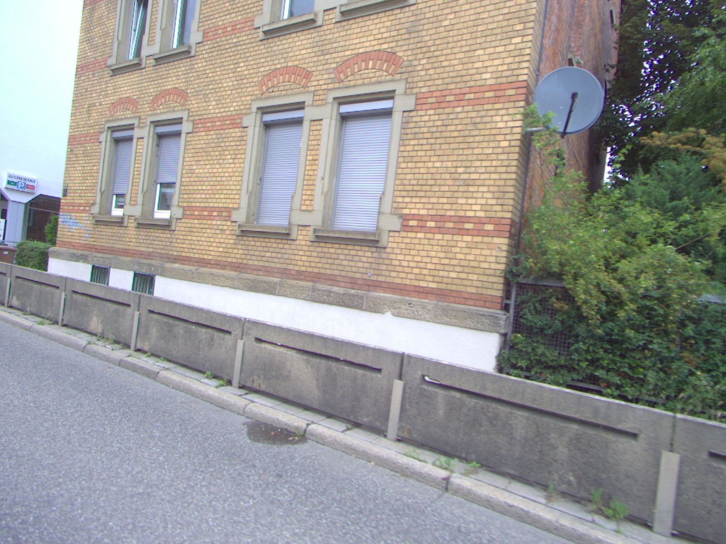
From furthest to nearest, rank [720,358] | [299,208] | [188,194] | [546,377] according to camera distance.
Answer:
[188,194]
[299,208]
[546,377]
[720,358]

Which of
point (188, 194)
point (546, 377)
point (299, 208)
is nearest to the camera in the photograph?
point (546, 377)

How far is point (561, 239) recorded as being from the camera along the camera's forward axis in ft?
18.4

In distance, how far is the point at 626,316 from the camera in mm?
4579

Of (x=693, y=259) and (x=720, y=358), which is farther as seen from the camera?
(x=693, y=259)

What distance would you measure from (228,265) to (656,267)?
641cm

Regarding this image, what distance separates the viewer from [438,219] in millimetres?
5892

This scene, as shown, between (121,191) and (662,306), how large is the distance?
10593mm

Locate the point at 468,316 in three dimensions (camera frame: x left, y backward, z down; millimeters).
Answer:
(-1308, -5499, 534)

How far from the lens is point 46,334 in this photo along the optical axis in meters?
7.10

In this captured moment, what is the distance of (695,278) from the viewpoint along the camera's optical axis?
448cm

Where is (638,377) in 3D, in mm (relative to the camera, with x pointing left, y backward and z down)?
(-2907, -4630, 1073)

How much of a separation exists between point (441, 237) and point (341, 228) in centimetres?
180

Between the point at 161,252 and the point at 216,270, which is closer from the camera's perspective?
the point at 216,270

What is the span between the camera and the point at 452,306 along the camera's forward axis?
18.6ft

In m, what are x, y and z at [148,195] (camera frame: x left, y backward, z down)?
(4.53, -9.62, -1.56)

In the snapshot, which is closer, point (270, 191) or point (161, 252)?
point (270, 191)

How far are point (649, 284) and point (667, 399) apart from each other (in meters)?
1.14

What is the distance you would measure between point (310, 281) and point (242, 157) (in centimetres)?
267

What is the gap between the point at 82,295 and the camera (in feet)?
24.0

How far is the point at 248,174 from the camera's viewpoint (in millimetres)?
7883

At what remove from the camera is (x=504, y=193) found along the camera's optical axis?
18.0ft

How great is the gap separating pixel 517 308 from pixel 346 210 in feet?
9.64
